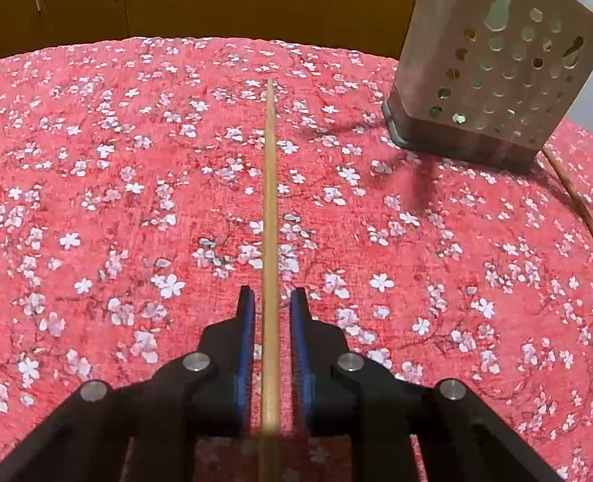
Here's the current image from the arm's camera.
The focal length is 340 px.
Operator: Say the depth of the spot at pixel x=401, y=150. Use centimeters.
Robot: 20.6 cm
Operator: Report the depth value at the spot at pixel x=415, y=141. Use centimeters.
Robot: 20.7 cm
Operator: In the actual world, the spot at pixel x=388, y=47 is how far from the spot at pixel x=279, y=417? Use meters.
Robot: 1.445 m
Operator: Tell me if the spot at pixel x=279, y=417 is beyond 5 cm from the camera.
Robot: Yes
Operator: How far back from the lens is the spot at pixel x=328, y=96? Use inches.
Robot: 9.1 in
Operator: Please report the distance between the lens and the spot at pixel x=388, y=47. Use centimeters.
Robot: 119.1 cm
